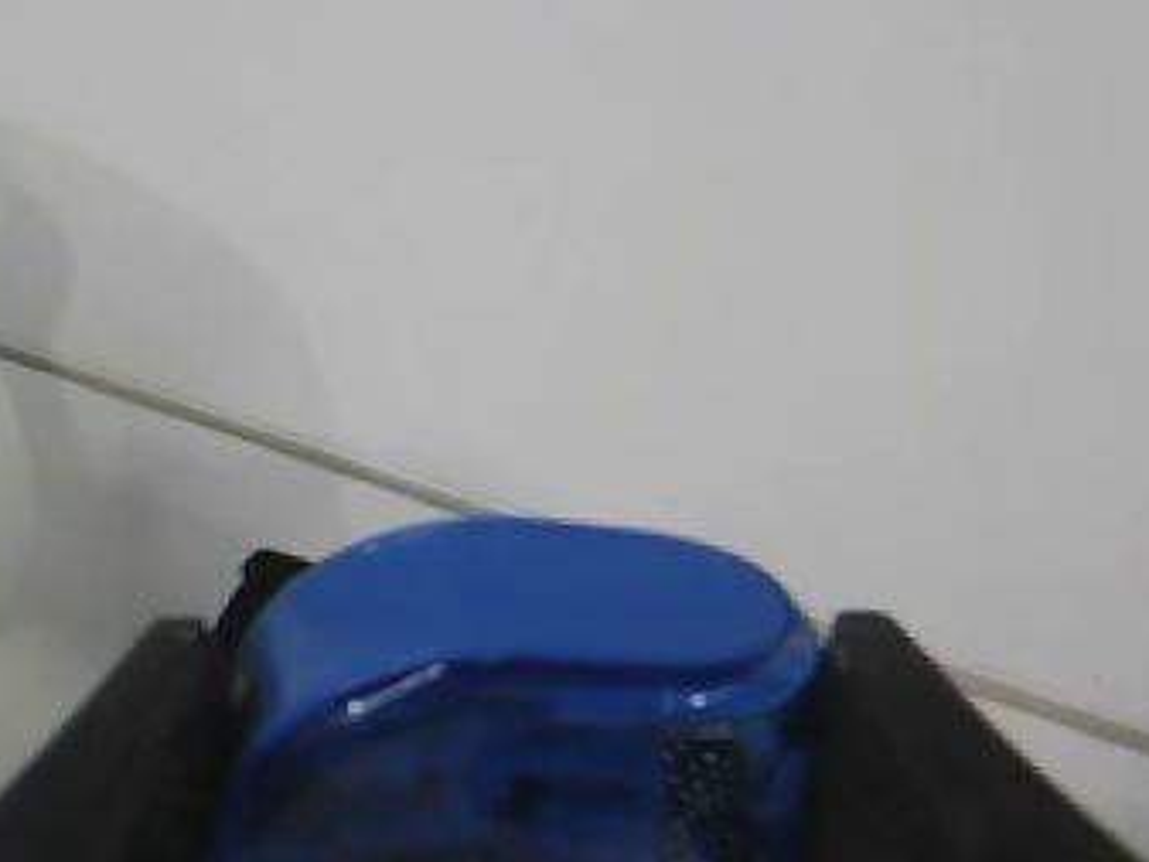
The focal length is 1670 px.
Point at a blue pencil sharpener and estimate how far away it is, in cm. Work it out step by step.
Pixel: (519, 798)
Edge pixels: (238, 768), (797, 830)
Size in pixels = √((797 - 238)² + (830 - 768)²) = 562 px
Actual size ≈ 3.7 cm
Distance = focal length × actual size / size in pixels = 1670 × 3.7 / 562 = 11.0 cm
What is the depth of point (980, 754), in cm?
9.5
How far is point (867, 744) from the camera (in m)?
0.10
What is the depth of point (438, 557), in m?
0.12
